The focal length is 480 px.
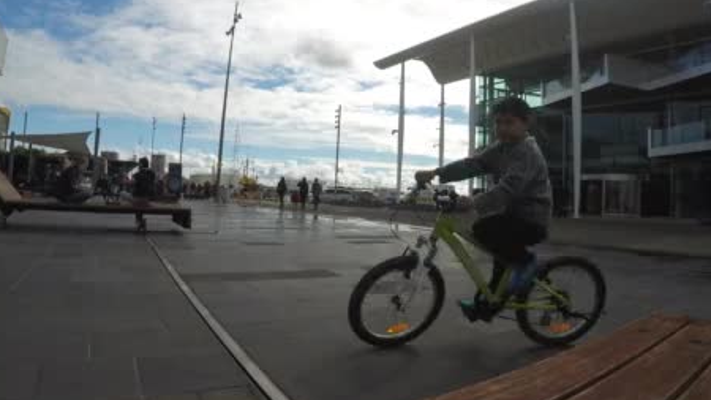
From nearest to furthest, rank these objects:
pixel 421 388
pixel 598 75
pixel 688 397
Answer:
pixel 688 397, pixel 421 388, pixel 598 75

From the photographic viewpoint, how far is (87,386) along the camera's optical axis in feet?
8.06

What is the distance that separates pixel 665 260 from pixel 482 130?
26.7 m

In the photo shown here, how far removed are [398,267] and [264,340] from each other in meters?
1.05

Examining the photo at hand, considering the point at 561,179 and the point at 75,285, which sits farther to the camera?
the point at 561,179

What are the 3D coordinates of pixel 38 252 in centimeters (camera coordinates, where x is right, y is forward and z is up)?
(-445, 684, -73)

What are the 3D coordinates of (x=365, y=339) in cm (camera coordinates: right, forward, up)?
(7, 326, -93)

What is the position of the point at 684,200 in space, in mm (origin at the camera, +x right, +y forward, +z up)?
(16861, 24503, 12)

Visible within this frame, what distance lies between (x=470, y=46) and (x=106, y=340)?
3185 centimetres

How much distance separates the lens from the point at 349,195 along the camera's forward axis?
61.1 metres

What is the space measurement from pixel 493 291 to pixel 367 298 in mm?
894

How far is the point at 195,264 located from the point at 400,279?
408 centimetres

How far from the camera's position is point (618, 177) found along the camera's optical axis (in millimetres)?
26565

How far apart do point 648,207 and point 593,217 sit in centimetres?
277

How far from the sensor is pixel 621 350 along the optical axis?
211 centimetres

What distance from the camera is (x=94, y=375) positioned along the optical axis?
2.61 metres

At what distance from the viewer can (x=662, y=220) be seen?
917 inches

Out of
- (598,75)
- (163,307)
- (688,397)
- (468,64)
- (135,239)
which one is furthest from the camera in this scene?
(468,64)

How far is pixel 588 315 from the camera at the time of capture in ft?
12.0

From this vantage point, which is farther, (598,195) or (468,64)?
(468,64)

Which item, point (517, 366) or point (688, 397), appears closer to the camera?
point (688, 397)

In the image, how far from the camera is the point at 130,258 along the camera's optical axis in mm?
6862

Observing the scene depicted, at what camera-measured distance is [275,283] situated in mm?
5495
